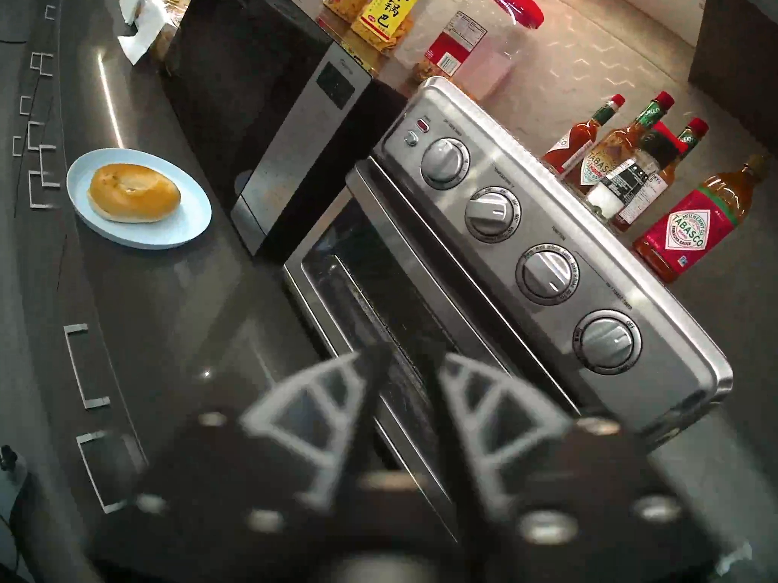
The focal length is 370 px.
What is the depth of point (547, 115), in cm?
66.2
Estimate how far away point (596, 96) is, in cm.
61.4
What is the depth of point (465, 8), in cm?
58.6
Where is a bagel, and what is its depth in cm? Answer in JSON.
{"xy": [128, 193], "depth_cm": 40.0}
